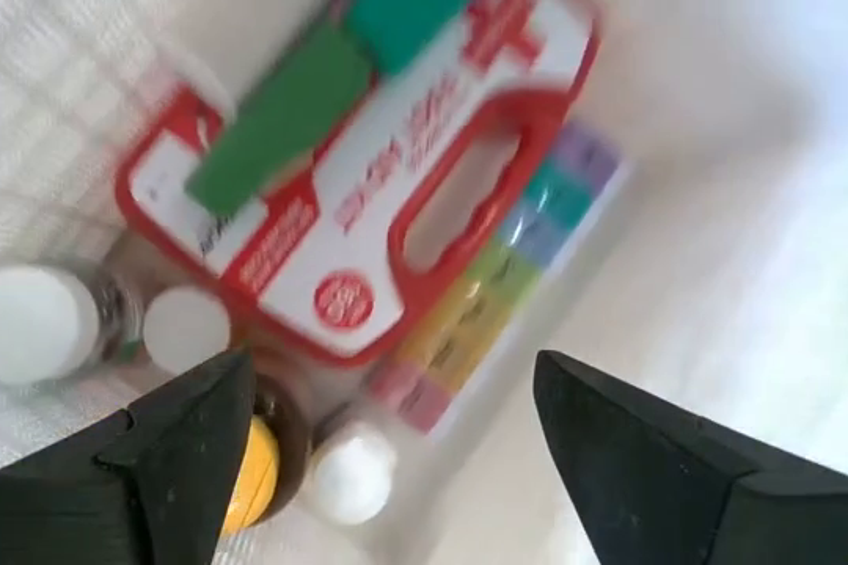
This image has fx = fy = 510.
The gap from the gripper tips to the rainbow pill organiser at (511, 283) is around 234 mm.
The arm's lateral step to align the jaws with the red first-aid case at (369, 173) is 4 mm to the left.
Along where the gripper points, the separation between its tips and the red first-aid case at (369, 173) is 165 mm.
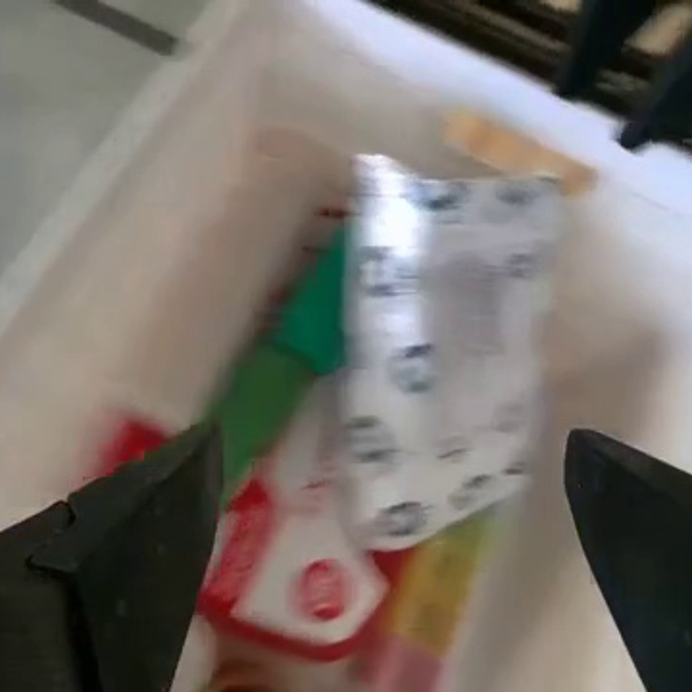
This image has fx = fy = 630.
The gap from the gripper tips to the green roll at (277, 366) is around 222 mm.
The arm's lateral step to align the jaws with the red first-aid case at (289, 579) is 41 mm to the left.
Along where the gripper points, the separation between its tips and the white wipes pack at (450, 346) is 183 mm.
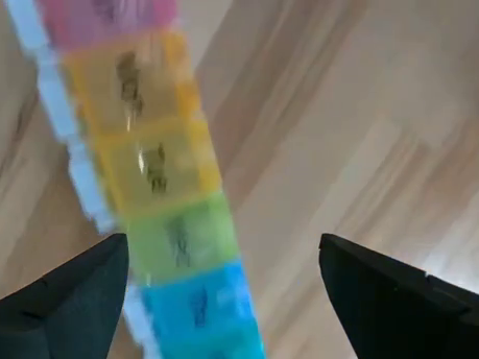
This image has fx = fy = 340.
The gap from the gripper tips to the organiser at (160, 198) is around 37 mm.
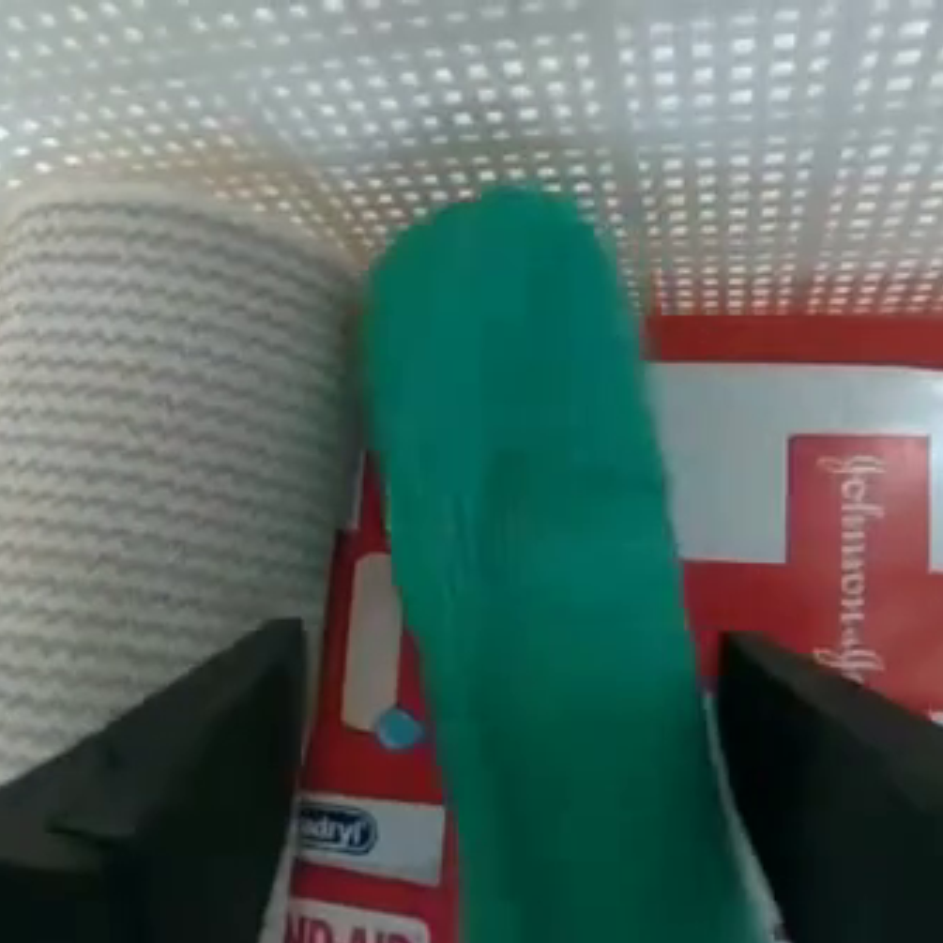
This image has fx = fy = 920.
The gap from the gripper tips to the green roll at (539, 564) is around 18 mm.
